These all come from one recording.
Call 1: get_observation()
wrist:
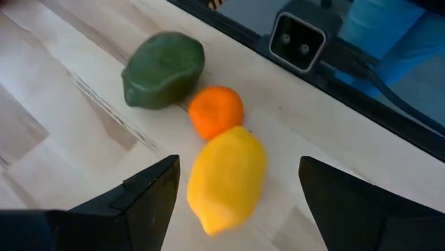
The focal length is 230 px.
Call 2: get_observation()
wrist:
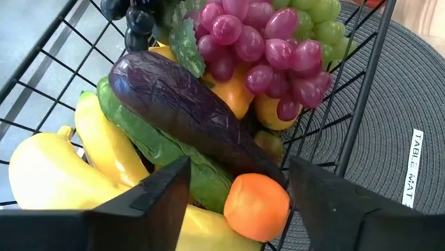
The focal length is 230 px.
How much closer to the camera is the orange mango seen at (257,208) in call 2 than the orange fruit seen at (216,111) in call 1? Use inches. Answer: 1.2 inches.
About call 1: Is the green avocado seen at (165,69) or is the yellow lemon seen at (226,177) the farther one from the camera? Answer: The green avocado.
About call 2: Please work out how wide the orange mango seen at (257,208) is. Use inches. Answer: 1.5 inches.
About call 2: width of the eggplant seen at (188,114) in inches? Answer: 1.4 inches.
